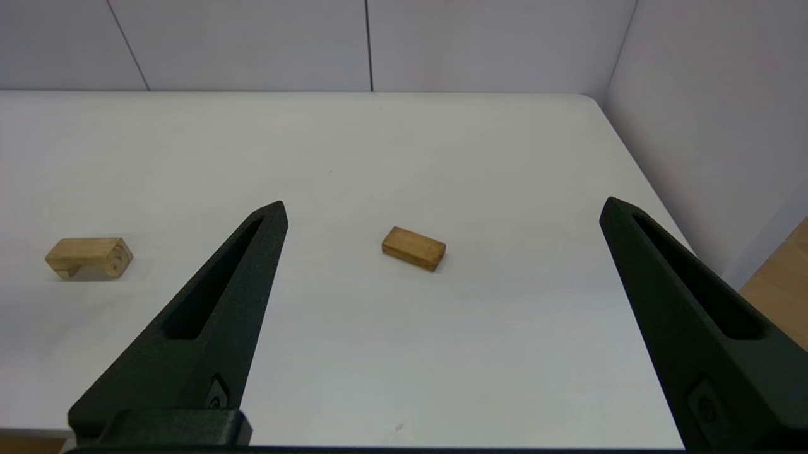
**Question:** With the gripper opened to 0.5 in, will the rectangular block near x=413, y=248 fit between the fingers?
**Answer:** no

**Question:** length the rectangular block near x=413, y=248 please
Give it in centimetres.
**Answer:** roughly 6.7 cm

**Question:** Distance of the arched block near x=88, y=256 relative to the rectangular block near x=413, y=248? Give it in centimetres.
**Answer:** roughly 33.1 cm

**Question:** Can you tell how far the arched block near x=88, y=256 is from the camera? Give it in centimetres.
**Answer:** roughly 40.9 cm

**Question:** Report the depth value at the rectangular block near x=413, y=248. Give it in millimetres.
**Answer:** roughly 435 mm

